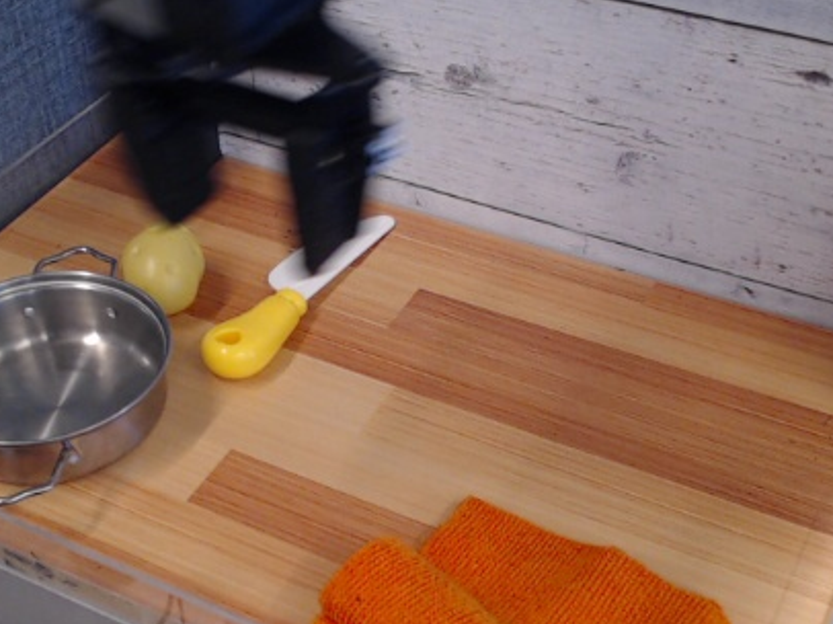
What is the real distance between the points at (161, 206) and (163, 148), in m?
0.020
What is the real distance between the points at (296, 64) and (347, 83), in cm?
1.6
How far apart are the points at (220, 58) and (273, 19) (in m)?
0.018
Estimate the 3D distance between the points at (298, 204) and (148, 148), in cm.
5.4
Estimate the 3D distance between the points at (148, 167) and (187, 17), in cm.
6.1
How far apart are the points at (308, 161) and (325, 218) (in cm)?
2.0
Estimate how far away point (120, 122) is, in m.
0.370
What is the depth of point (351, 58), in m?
0.325
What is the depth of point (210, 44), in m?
0.330
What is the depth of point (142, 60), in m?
0.361
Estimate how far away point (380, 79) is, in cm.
32.0
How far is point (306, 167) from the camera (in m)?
0.337
